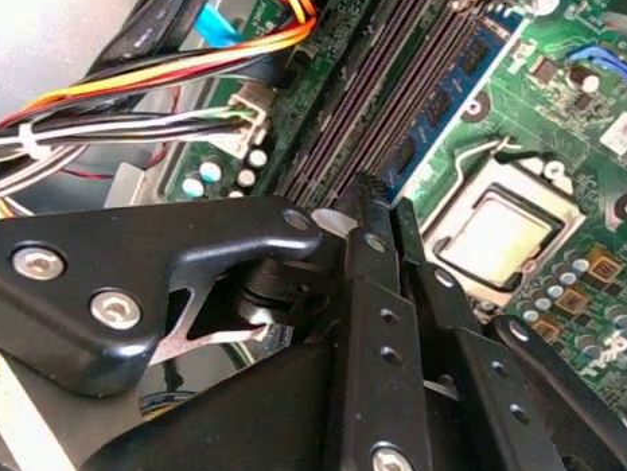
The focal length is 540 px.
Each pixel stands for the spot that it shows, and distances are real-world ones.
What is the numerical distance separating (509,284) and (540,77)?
8.2cm

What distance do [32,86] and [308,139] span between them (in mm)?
112

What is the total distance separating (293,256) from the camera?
0.115 metres

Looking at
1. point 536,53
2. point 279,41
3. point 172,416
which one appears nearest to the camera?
point 172,416

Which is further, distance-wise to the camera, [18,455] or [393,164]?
[393,164]

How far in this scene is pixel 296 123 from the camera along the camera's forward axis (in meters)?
0.187

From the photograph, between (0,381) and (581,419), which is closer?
(0,381)

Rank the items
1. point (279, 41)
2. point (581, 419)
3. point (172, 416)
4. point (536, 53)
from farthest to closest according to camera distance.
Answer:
point (536, 53), point (279, 41), point (581, 419), point (172, 416)

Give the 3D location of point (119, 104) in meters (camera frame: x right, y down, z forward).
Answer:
(-0.051, -0.035, 0.143)

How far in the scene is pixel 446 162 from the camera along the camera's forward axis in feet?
0.637

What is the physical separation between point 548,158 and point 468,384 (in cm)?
12.7

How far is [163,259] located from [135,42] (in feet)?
0.227

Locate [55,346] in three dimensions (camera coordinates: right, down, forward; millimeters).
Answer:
(-33, 14, 70)

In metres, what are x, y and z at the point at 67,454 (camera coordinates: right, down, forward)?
(-0.030, 0.027, 0.065)

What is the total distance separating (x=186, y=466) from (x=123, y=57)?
0.107m

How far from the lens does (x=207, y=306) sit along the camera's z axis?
0.112 meters

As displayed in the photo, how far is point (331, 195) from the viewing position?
0.198 meters

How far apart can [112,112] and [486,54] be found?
0.104 metres

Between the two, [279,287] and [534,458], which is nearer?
[534,458]

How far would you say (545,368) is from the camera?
0.108m

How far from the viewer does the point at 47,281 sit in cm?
7.3

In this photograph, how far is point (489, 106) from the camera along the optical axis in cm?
18.3

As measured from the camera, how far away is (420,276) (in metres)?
0.125
